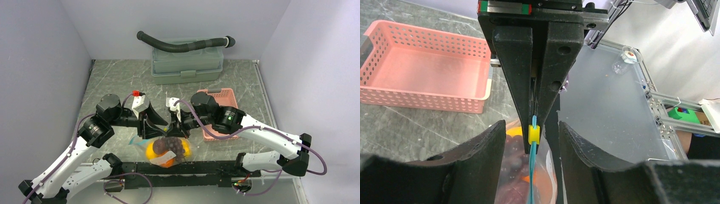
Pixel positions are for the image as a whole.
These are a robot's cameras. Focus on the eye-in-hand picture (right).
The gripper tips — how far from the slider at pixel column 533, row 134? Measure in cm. Roughly 0.8 cm.
